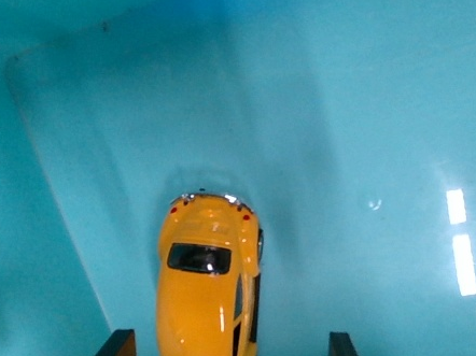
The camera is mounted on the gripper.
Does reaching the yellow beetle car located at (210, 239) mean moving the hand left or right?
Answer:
Left.
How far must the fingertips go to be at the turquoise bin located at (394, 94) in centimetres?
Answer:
About 12 cm.
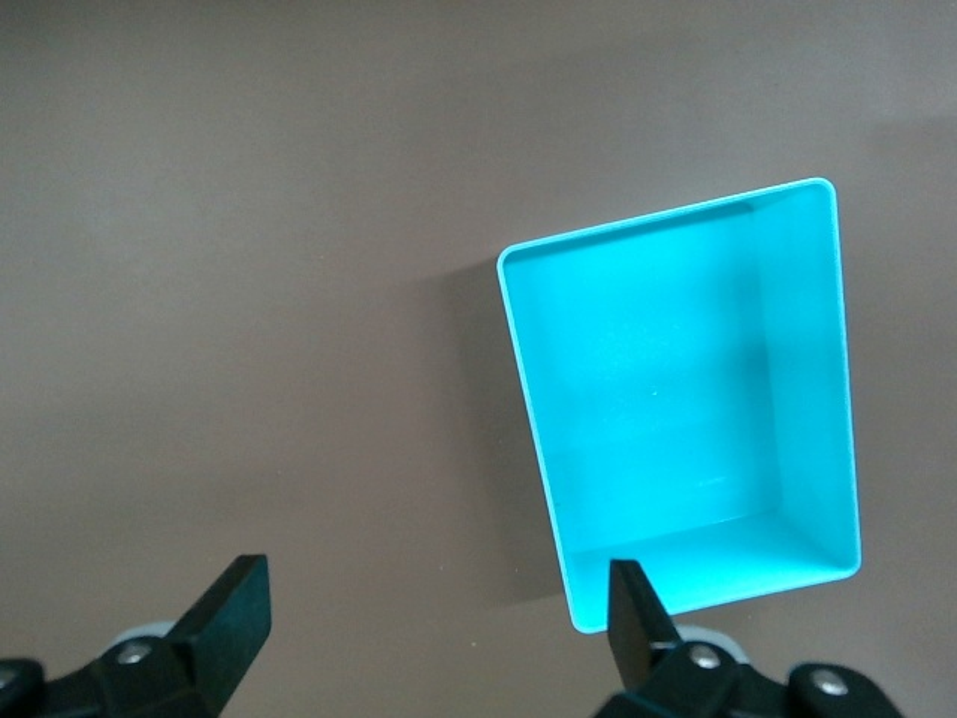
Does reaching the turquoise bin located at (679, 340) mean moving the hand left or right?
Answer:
Right.
